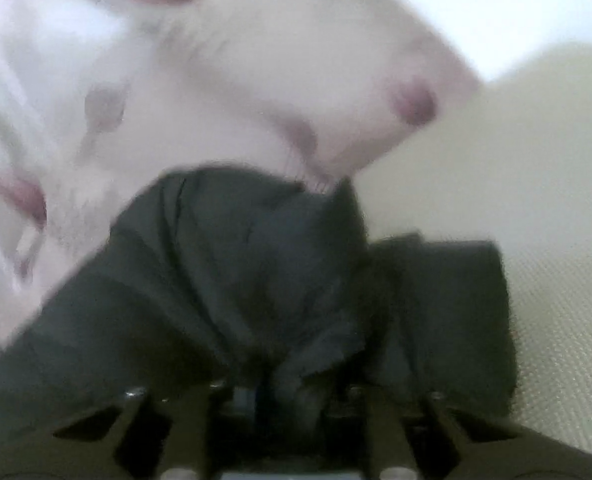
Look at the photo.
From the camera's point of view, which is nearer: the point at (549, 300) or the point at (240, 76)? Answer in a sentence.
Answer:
Between the point at (549, 300) and the point at (240, 76), the one more in the foreground is the point at (549, 300).
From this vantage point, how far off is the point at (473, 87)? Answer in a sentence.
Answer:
From where the picture was taken, the point at (473, 87) is about 0.426 m away.
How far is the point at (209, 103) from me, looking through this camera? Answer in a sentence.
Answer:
The image puts the point at (209, 103) at a depth of 0.491 m.
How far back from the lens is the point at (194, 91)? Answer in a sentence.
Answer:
The point at (194, 91) has a depth from the camera of 0.484 m.
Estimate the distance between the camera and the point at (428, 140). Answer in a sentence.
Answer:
The point at (428, 140) appears at a camera distance of 0.416 m.
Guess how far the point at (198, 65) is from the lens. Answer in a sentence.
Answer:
Seen from the camera, the point at (198, 65) lies at a depth of 0.462 m.
